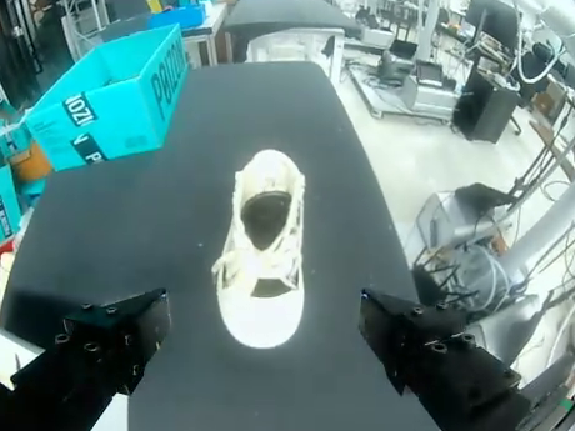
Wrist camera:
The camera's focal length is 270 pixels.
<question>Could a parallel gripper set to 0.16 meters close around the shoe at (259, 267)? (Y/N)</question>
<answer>Y</answer>
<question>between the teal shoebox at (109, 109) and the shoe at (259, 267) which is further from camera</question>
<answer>the teal shoebox</answer>
